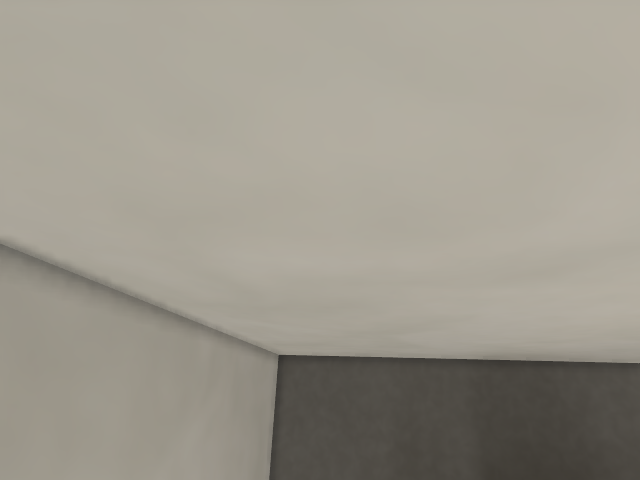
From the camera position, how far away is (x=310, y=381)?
5.340 ft

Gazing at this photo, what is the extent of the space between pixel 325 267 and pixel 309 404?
126.7 centimetres

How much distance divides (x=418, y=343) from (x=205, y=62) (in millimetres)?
1125

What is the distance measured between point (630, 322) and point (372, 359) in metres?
1.007

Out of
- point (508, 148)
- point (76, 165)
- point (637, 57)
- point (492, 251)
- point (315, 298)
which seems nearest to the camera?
point (637, 57)

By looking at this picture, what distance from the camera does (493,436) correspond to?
4.741 feet

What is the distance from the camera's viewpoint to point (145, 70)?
205 millimetres

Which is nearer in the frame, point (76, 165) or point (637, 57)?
point (637, 57)

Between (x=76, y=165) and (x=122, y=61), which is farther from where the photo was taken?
(x=76, y=165)

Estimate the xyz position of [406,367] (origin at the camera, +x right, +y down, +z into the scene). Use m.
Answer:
(0.364, 0.537, 1.588)

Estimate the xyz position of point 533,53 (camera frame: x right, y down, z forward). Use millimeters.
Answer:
(105, -92, 186)

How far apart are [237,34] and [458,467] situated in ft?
5.471

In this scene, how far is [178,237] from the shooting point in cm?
43.0

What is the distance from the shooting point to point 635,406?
1.410 meters

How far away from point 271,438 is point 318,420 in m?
0.206

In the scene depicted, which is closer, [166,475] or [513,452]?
[166,475]

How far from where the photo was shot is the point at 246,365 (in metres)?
1.297

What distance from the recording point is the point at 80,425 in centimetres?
58.7

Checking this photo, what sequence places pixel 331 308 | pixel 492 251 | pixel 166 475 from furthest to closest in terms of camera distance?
pixel 166 475 → pixel 331 308 → pixel 492 251

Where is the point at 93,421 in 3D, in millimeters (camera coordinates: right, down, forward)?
(-368, 295, 613)

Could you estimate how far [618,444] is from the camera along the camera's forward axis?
137.4 cm

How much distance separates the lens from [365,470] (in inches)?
57.85

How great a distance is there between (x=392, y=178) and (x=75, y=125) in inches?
8.91
